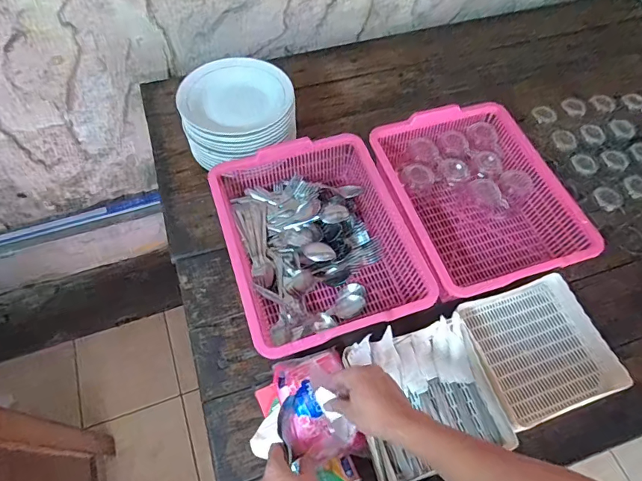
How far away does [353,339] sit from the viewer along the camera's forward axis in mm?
745

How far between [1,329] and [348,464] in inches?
57.10

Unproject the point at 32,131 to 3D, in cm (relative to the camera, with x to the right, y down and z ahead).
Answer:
(-76.8, -28.9, 115.7)

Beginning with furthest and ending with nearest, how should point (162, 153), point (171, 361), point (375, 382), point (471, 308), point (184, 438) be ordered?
point (171, 361) → point (184, 438) → point (162, 153) → point (471, 308) → point (375, 382)

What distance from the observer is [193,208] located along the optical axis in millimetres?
872

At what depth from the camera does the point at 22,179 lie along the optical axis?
4.190ft

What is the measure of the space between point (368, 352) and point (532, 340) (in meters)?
0.31

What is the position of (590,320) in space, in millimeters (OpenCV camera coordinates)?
(462, 138, 746)

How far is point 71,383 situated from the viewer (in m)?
1.37

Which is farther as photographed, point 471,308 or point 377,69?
point 377,69

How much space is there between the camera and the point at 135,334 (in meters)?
1.47

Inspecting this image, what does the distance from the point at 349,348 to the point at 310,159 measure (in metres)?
0.39

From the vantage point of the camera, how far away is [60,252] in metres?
1.52

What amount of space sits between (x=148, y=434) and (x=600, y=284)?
1.26 m

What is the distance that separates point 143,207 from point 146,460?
0.79 meters

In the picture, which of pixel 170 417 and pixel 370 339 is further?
pixel 170 417

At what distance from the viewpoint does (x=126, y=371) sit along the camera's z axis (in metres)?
1.41

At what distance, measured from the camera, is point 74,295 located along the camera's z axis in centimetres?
159.7

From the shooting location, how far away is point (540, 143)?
3.045 feet

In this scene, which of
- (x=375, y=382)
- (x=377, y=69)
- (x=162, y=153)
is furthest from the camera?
(x=377, y=69)

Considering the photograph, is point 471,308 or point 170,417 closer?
point 471,308

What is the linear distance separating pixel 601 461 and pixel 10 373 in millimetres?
1786

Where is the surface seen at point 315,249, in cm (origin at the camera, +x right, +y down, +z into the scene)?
(-1.0, 1.6, 80.3)
